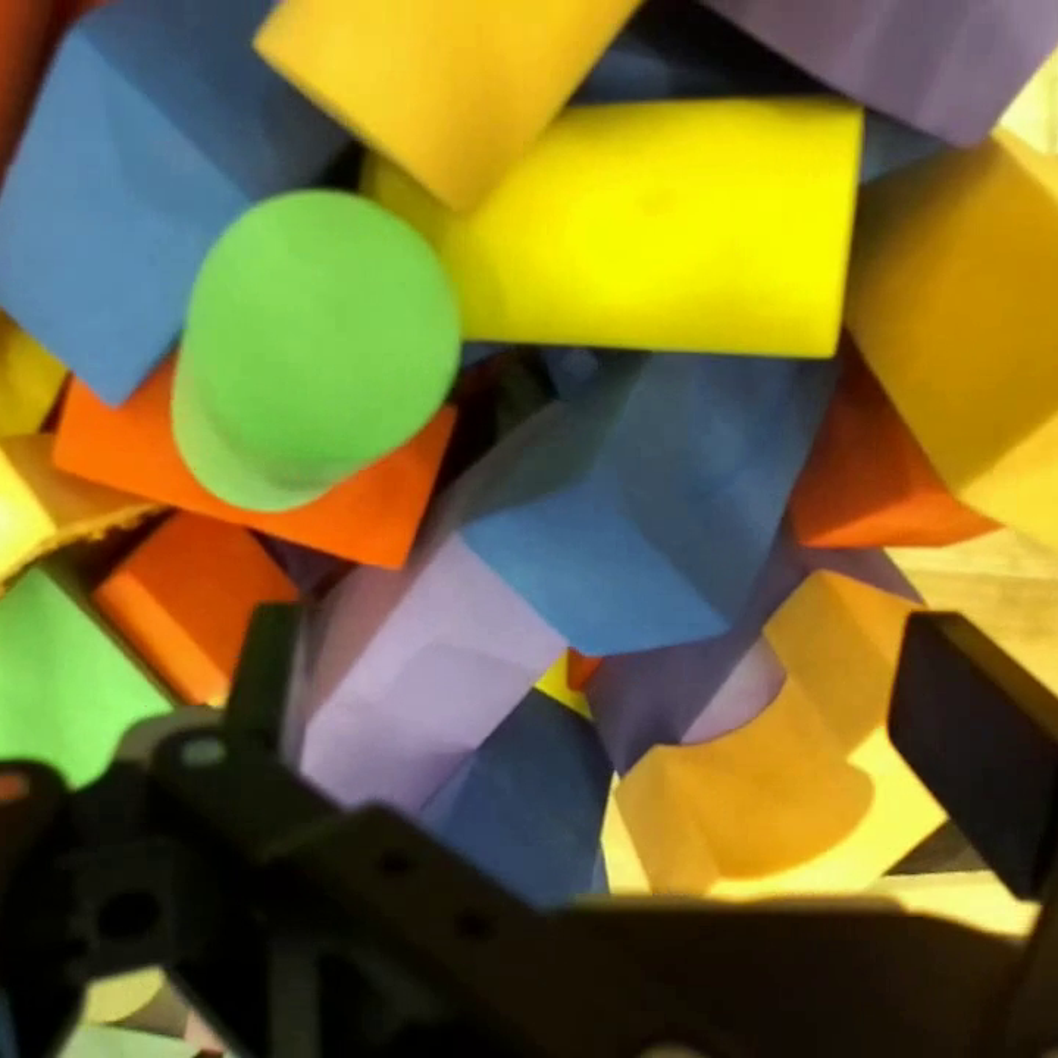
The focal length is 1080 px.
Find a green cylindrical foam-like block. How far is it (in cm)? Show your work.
Position in the image: (318, 347)
Edges: (228, 225), (374, 463)
Span in the image = sqrt((374 - 228)**2 + (463 - 225)**2) = 279 px
Physical span ~ 3.7 cm
Distance from the camera = focal length * physical span / span in the image = 1080 * 3.7 / 279 = 14.3 cm
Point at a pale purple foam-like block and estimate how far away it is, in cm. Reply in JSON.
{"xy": [420, 661], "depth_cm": 23.2}
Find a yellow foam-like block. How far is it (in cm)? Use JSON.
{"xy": [670, 227], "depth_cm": 15.8}
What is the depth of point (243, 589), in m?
0.257
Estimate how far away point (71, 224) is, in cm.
18.0
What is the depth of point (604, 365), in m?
0.210
